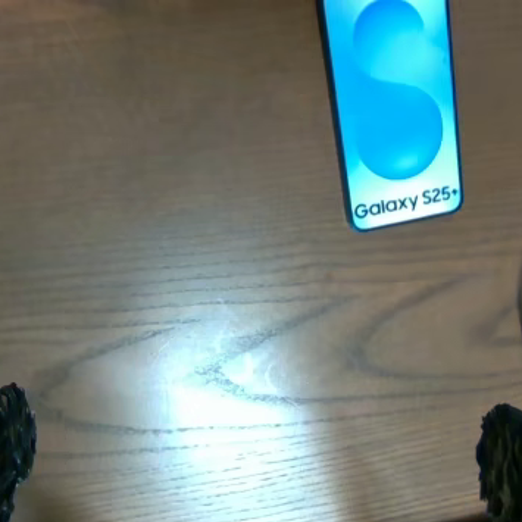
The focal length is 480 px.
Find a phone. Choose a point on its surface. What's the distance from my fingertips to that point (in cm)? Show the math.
Where the fingertips would meet: at (251, 434), depth: about 9.5 cm
Phone: at (385, 36), depth: about 27.0 cm
Ahead = object depth - fingertip depth = 27.0 - 9.5 = 17.5 cm
Right of the fingertips: about 7.5 cm
Down from the fingertips: about -16.4 cm
Straight-line distance = sqrt(ahead^2 + right^2 + down^2) = sqrt(17.5^2 + 7.5^2 + (-16.4)^2) = 25.1 cm
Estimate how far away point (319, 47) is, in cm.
27.5
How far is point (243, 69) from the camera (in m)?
0.271
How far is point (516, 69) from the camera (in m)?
0.296
